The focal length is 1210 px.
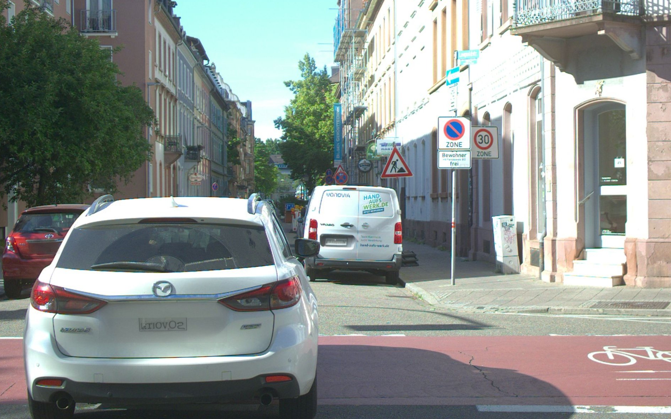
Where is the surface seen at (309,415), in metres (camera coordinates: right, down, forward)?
(-0.15, 1.24, 7.36)

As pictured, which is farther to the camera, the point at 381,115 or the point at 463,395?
the point at 381,115

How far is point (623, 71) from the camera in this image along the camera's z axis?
64.5ft

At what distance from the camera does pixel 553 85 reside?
21.9m

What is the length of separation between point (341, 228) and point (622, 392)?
1393 centimetres

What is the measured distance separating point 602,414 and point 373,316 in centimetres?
770

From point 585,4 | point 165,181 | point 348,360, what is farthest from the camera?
point 165,181

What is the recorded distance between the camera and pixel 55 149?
106 ft

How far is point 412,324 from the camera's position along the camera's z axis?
14548 mm

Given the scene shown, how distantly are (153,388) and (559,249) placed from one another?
1507 cm

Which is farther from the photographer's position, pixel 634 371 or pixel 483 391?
pixel 634 371

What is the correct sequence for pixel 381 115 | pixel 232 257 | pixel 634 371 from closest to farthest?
1. pixel 232 257
2. pixel 634 371
3. pixel 381 115

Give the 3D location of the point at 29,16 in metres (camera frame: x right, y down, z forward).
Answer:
(-9.84, -6.17, 39.00)

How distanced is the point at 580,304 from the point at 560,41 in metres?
4.98

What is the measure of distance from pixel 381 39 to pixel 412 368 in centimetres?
5657

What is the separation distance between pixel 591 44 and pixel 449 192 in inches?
672

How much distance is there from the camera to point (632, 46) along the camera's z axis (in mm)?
19016

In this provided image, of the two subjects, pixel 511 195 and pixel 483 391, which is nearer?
pixel 483 391

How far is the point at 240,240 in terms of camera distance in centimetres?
690

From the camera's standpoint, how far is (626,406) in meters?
8.61

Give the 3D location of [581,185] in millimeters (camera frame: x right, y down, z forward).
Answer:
(4138, -408, 20456)

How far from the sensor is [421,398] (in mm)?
8914

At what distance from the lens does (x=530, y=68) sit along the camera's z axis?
76.4 feet
